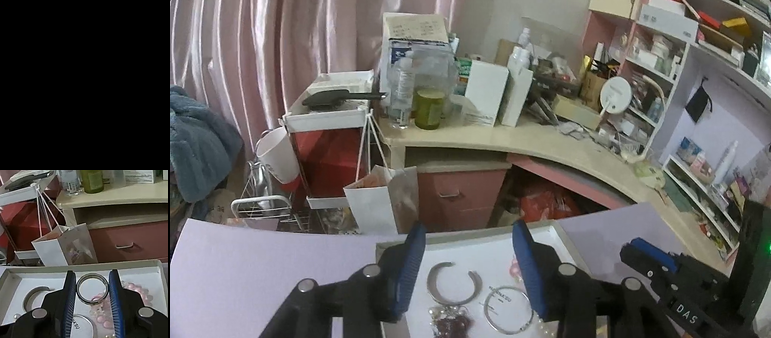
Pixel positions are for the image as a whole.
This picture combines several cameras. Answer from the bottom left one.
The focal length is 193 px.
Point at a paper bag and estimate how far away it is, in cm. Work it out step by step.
Position in the image: (66, 245)
Opposite edges: (35, 250), (92, 243)
Size in the image = √((92 − 35)² + (250 − 243)²) = 57 px
True size ≈ 20.2 cm
Distance = focal length × true size / size in the image = 193 × 20.2 / 57 = 68.4 cm
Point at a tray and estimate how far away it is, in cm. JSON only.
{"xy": [11, 274], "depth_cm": 36.0}
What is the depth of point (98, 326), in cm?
25.1
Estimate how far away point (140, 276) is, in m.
0.308
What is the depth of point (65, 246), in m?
0.619
